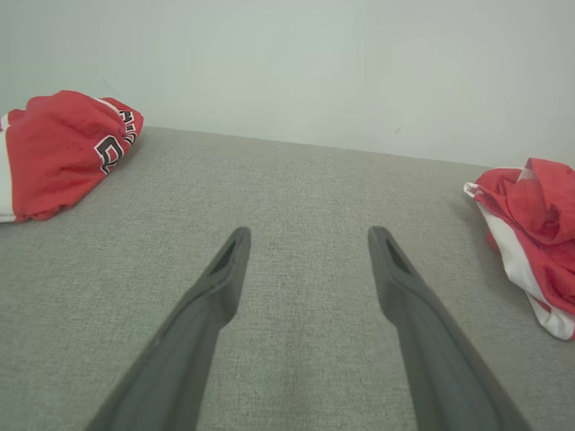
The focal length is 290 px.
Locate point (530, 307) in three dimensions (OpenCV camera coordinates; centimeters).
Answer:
(21.1, 8.0, 22.9)

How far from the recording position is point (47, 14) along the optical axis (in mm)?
537

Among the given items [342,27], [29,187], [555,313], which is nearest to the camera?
[555,313]

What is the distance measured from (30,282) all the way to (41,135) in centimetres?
14.1

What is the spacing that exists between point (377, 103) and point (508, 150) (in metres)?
0.359

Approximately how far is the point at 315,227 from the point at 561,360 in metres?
0.226

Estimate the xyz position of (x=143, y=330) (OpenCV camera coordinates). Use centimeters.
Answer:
(-9.5, 7.6, 19.1)

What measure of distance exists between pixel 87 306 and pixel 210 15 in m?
0.547

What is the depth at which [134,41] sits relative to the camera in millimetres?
563

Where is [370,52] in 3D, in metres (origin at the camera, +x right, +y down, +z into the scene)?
(0.164, -0.322, 0.567)

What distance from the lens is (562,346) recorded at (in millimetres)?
205

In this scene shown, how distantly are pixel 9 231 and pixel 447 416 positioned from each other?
0.333 meters

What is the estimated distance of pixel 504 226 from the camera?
0.846 ft

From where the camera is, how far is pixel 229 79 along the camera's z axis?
599 mm

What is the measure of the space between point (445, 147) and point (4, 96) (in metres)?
0.973

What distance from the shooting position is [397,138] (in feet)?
2.164

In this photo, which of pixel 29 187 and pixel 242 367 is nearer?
pixel 242 367

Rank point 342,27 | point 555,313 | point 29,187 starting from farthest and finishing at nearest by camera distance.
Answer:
point 342,27
point 29,187
point 555,313

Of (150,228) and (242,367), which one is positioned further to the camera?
(150,228)

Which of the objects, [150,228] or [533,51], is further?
[533,51]

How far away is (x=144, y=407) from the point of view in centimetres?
5.4

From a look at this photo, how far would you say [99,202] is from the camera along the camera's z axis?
0.945 feet

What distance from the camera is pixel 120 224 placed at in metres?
0.265
